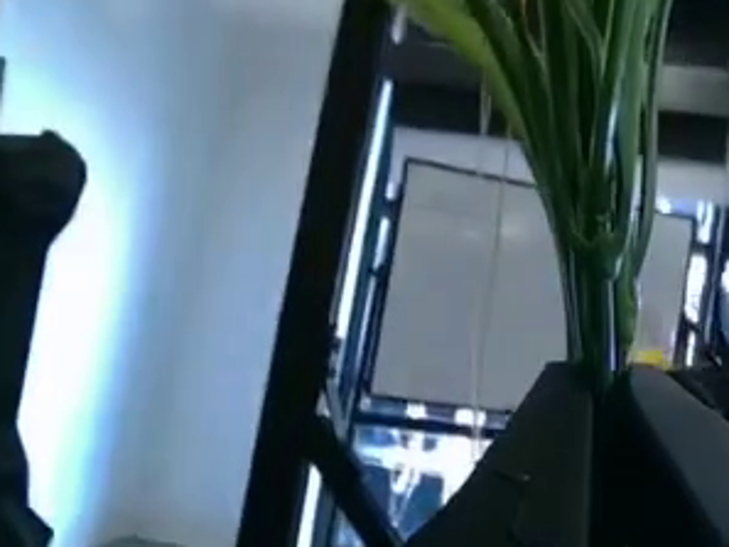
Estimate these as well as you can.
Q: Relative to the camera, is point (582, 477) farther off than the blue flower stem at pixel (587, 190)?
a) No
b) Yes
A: a
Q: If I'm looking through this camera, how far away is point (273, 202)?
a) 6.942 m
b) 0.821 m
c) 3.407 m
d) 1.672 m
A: c
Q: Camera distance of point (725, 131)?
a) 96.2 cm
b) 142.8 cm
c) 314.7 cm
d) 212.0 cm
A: c
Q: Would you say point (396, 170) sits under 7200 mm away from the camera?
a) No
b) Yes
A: b
